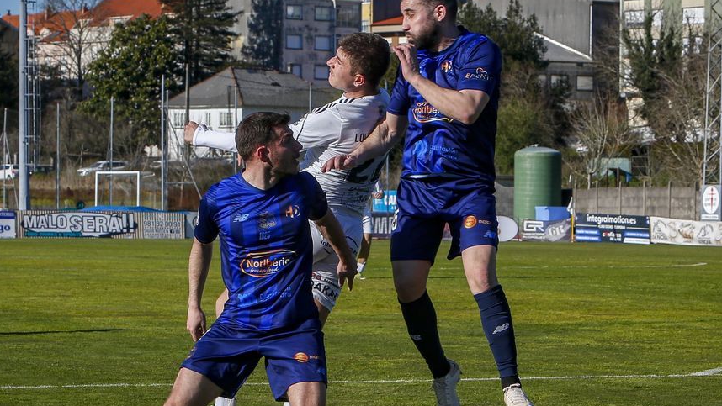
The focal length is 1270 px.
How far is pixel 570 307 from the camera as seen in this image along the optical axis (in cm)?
2167

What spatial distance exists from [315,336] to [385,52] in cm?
249

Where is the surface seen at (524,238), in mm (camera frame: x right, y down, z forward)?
(7087, 1529, 55258)

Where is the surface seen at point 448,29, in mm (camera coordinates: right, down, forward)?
(552, -1099, 8057)

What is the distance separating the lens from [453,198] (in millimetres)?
7968

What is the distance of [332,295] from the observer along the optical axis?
8.00 meters

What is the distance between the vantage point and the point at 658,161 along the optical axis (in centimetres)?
7495

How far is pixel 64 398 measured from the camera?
1076 centimetres

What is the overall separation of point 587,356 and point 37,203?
6163cm

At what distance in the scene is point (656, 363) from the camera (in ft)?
45.1

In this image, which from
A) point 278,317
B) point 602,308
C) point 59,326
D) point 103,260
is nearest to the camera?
point 278,317

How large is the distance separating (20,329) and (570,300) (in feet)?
33.7

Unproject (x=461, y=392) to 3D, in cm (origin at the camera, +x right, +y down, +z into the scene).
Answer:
(89, 168, 1130)

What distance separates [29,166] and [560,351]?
163 feet

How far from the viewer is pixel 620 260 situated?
37861 millimetres

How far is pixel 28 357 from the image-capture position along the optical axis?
13.8m

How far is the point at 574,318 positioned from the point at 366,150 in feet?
40.7

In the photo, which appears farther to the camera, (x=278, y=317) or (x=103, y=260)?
(x=103, y=260)

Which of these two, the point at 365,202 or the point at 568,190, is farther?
the point at 568,190

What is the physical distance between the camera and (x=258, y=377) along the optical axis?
12517 mm

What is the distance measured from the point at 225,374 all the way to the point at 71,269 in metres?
25.7

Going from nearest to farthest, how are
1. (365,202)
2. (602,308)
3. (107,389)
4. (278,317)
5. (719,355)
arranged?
1. (278,317)
2. (365,202)
3. (107,389)
4. (719,355)
5. (602,308)

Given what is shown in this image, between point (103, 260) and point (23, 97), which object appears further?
point (23, 97)
